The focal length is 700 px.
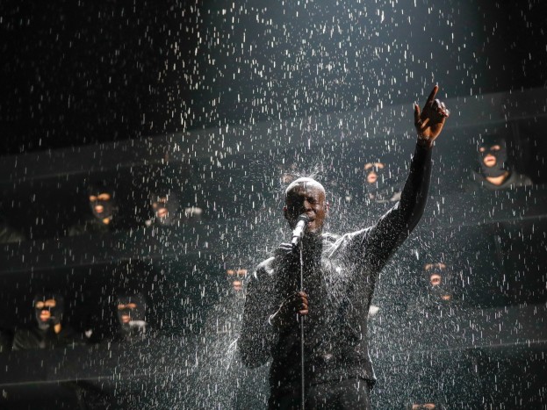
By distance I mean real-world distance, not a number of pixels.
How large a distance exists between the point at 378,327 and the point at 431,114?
5063 mm

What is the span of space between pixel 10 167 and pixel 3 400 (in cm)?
410

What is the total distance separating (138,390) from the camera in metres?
10.5

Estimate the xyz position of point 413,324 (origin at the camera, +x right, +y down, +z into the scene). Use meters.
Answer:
(1.69, 1.45, 8.55)

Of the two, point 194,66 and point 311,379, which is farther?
point 194,66

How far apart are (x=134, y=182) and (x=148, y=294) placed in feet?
6.80

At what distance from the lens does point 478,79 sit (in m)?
9.60

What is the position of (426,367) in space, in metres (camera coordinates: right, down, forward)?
(1.87, 1.99, 8.66)

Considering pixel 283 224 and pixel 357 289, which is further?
pixel 283 224

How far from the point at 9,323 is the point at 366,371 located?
34.3 ft

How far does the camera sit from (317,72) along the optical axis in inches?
301

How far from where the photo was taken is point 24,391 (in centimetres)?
1104

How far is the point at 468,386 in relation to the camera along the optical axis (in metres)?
8.50

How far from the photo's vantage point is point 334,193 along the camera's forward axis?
975 centimetres

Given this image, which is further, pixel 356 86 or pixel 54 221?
pixel 54 221

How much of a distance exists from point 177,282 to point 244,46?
506 centimetres

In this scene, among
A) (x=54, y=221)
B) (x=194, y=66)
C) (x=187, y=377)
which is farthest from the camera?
(x=54, y=221)

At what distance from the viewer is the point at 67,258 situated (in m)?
11.4

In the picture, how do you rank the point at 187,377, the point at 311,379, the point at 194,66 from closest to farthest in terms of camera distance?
the point at 311,379, the point at 194,66, the point at 187,377

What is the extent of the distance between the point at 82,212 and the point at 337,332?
10.1 metres

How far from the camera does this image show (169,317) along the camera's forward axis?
10.3 meters

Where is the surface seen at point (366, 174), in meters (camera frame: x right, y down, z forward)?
(1.26, -0.42, 9.56)

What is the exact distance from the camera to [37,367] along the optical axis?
10.2m
